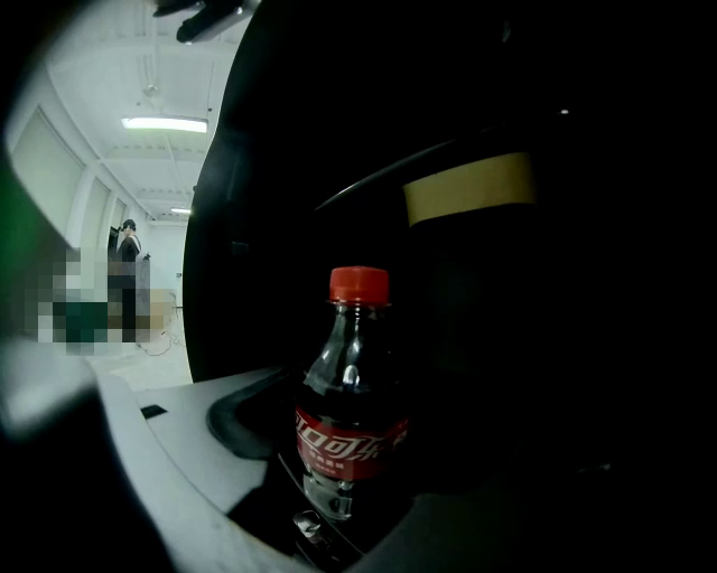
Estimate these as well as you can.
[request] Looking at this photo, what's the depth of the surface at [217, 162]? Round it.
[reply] It's roughly 15 cm from the lens.
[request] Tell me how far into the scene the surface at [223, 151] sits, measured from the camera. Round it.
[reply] 15 cm or so.
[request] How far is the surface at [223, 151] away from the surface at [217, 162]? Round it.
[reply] Estimated: 2 cm.
